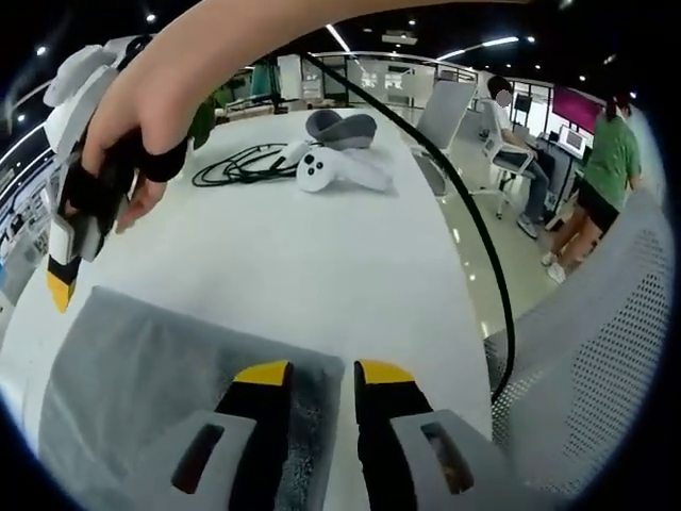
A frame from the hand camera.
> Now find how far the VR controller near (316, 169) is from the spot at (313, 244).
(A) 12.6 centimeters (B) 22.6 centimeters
A
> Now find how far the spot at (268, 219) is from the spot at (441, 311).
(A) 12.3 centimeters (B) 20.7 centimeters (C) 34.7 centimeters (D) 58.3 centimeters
B
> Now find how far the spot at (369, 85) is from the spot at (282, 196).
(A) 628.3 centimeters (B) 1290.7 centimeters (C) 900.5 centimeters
A
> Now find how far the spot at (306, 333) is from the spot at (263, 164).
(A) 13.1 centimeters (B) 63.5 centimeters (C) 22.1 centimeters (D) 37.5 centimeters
D
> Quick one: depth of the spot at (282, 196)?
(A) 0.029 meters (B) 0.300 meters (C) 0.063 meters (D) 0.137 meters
B
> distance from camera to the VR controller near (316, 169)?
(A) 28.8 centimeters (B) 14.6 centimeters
A
